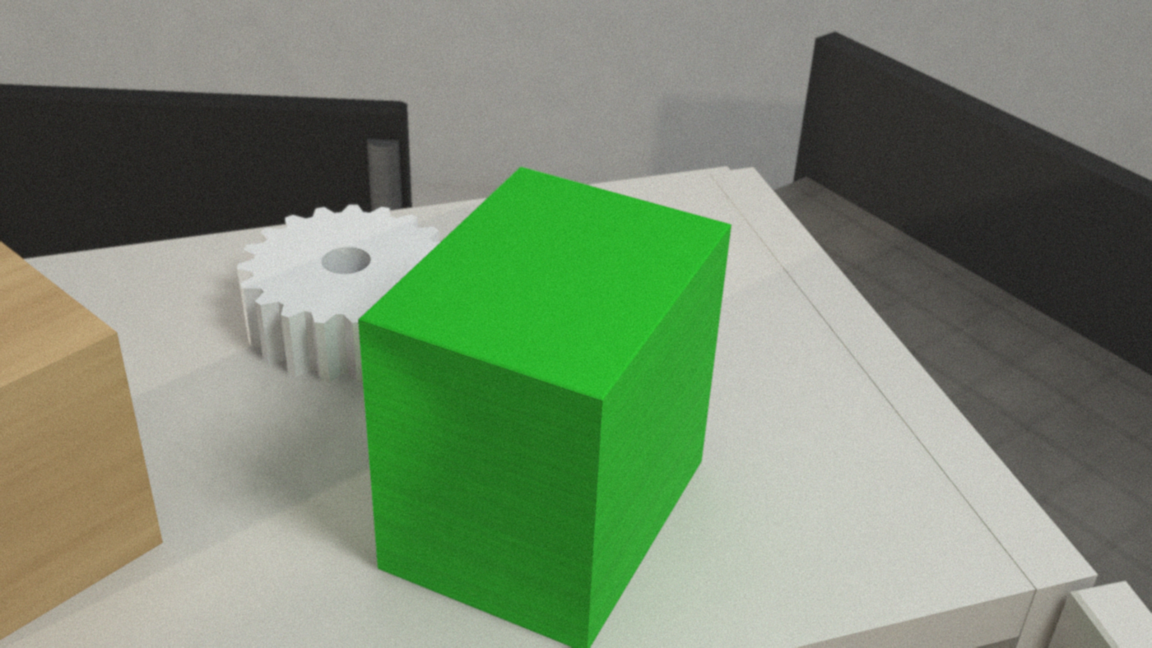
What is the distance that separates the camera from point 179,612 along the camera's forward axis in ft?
0.885

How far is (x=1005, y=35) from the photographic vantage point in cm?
247.2

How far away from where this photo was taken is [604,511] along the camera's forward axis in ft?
0.807

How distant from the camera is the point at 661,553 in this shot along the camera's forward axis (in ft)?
0.945

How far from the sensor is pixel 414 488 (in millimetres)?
261

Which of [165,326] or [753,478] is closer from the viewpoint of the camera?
[753,478]

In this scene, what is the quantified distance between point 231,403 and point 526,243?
103mm

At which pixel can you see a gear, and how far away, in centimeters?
(324, 284), 33.3 centimeters

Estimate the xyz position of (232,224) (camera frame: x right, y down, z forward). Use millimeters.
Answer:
(-318, -92, 1203)

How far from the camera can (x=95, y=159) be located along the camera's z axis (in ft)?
3.823

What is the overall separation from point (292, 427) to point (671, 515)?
0.312 ft

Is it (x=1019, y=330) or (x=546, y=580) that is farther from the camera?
(x=1019, y=330)

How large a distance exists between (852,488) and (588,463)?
0.318 ft

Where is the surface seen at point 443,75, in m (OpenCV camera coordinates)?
(-0.259, -0.488, 2.548)

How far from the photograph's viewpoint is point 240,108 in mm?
1132

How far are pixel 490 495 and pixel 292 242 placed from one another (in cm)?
12.7

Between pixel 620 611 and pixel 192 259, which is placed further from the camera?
pixel 192 259

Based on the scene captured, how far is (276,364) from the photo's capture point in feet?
1.105
